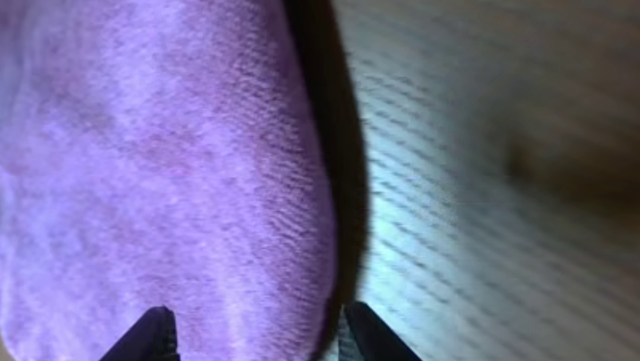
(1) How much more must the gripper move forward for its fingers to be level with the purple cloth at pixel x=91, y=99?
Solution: 0.103 m.
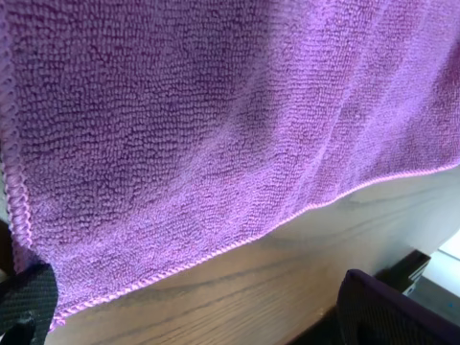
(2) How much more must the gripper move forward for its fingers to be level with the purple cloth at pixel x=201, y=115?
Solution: 0.022 m.
